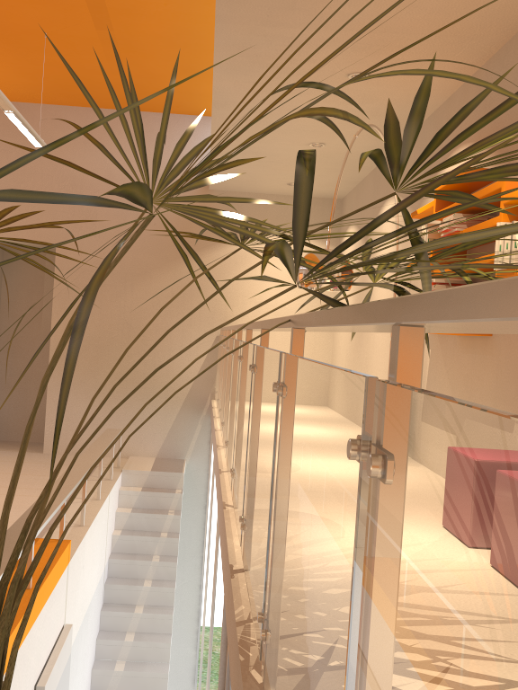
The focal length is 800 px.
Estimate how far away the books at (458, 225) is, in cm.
460.8
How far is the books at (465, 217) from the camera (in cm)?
462.1
